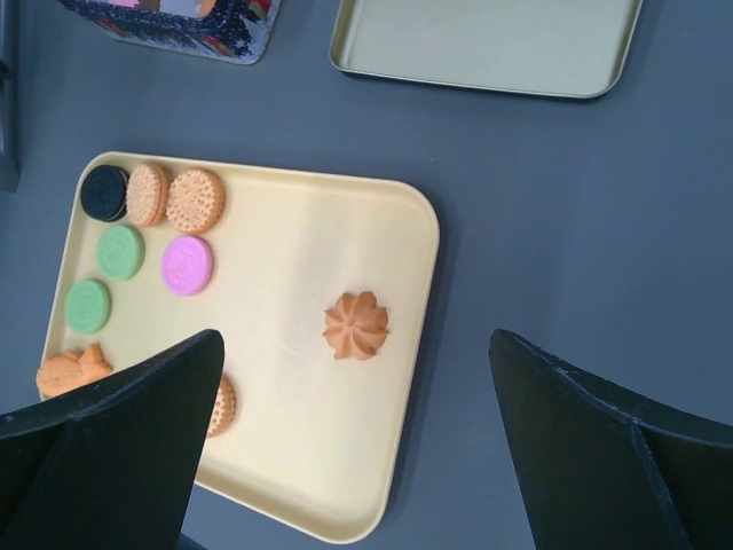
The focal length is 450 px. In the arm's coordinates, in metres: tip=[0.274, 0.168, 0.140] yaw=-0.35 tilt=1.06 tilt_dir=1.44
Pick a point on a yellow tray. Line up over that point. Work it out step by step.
Yellow tray: at (306, 453)
Spot straight below the gripper: (434, 341)
Gap right in the image ≈ -0.084 m
Gap up in the image ≈ -0.072 m
Image right, in the arm's axes = (cos(yaw), sin(yaw)) = (cos(-0.35), sin(-0.35)) = (0.939, -0.343)
Image up, in the arm's axes = (-sin(yaw), cos(yaw)) = (0.343, 0.939)
Move = gap right × image right + gap up × image up = -0.084 × (0.939, -0.343) + (-0.072) × (0.343, 0.939) = (-0.104, -0.039) m
Goal = tip + move = (0.274, 0.168) + (-0.104, -0.039) = (0.170, 0.129) m
Distance to move = √((-0.104)² + (-0.039)²) = 0.111 m
Lined up to begin with (within 0.02 m)? 0.111 ≥ 0.02, so no
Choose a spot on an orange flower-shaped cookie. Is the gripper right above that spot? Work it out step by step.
Orange flower-shaped cookie: at (357, 332)
Spot straight below the gripper: (434, 341)
Gap right in the image ≈ -0.044 m
Gap up in the image ≈ 0.005 m
Image right, in the arm's axes = (cos(yaw), sin(yaw)) = (cos(-0.35), sin(-0.35)) = (0.939, -0.343)
Image up, in the arm's axes = (-sin(yaw), cos(yaw)) = (0.343, 0.939)
Move = gap right × image right + gap up × image up = -0.044 × (0.939, -0.343) + 0.005 × (0.343, 0.939) = (-0.040, 0.020) m
Goal = tip + move = (0.274, 0.168) + (-0.040, 0.020) = (0.234, 0.188) m
Distance to move = √((-0.040)² + 0.020²) = 0.045 m
Lined up (within 0.02 m)? 0.045 ≥ 0.02, so no
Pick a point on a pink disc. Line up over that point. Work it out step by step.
Pink disc: at (187, 264)
Spot straight below the gripper: (434, 341)
Gap right in the image ≈ -0.178 m
Gap up in the image ≈ 0.054 m
Image right, in the arm's axes = (cos(yaw), sin(yaw)) = (cos(-0.35), sin(-0.35)) = (0.939, -0.343)
Image up, in the arm's axes = (-sin(yaw), cos(yaw)) = (0.343, 0.939)
Move = gap right × image right + gap up × image up = -0.178 × (0.939, -0.343) + 0.054 × (0.343, 0.939) = (-0.149, 0.112) m
Goal = tip + move = (0.274, 0.168) + (-0.149, 0.112) = (0.125, 0.280) m
Distance to move = √((-0.149)² + 0.112²) = 0.186 m
Lined up to begin with (within 0.02 m)? 0.186 ≥ 0.02, so no
